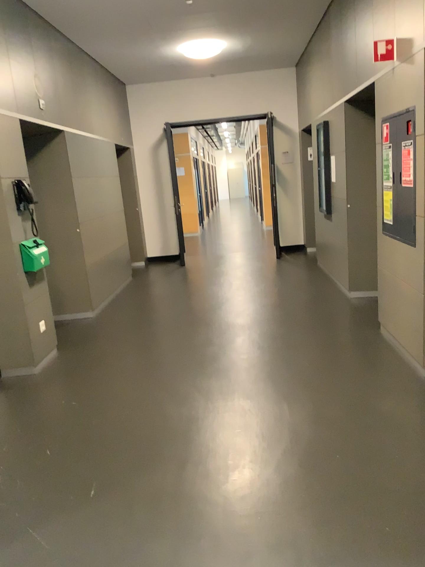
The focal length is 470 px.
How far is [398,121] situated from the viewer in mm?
3254

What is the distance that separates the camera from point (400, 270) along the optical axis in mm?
3490

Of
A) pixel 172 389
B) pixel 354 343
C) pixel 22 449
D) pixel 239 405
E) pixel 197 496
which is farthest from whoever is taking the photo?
pixel 354 343

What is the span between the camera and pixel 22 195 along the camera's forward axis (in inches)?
152

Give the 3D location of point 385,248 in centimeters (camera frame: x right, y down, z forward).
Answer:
(143, -28, 392)

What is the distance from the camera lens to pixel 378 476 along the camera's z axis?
2.25m

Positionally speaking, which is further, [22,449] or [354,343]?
[354,343]

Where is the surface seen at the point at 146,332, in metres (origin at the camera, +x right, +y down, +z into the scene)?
(-0.68, 0.51, 4.73)

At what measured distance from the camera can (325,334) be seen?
13.8 feet

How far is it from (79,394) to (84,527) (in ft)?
4.72

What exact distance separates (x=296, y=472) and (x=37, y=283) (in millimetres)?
2728

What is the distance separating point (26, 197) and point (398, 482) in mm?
3396

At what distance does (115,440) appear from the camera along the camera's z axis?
2764mm

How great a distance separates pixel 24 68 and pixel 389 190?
3140mm

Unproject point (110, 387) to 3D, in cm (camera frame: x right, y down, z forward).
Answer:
(-77, 79, 351)

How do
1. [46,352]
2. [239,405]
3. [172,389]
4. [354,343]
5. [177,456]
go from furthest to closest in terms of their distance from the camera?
[46,352]
[354,343]
[172,389]
[239,405]
[177,456]

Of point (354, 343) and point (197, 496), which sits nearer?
point (197, 496)

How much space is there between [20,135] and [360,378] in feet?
10.8

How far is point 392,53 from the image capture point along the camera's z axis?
3.06 meters

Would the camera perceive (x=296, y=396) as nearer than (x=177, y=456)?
No

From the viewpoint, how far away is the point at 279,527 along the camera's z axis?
1979mm

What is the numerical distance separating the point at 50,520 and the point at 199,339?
237 cm

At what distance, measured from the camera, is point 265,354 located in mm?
3865
